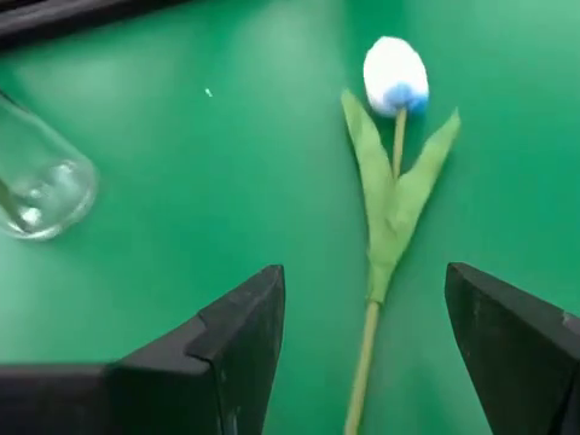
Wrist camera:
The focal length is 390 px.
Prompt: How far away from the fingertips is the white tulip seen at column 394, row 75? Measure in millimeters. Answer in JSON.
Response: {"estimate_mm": 150}

